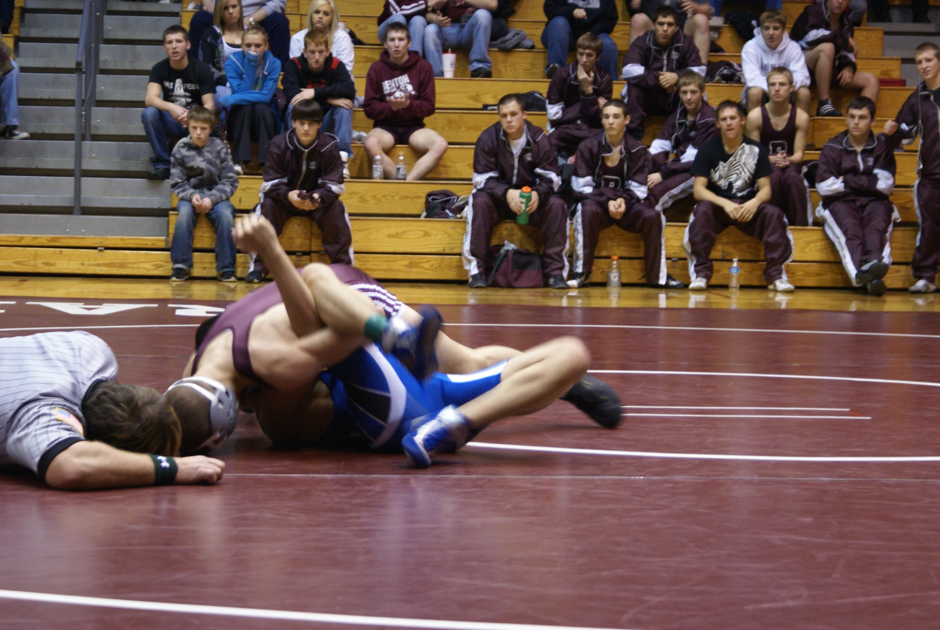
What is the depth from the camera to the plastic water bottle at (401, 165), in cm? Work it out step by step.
Edges: (402, 150), (401, 180)
Real size across the view ~ 25.2 cm
Size in pixels = sqrt((402 - 401)**2 + (180 - 150)**2) = 30 px
Focal length ~ 2020 px
Depth = focal length * real size / size in pixels = 2020 * 25.2 / 30 = 1696.8 cm
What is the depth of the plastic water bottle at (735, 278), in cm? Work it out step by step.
Edges: (735, 257), (734, 294)
Real size across the view ~ 28.3 cm
Size in pixels = sqrt((735 - 734)**2 + (294 - 257)**2) = 37 px
Depth = focal length * real size / size in pixels = 2020 * 28.3 / 37 = 1545.0 cm
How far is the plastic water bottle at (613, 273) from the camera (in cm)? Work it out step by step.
Edges: (613, 255), (613, 287)
Real size across the view ~ 24.9 cm
Size in pixels = 287 - 255 = 32 px
Depth = focal length * real size / size in pixels = 2020 * 24.9 / 32 = 1571.8 cm
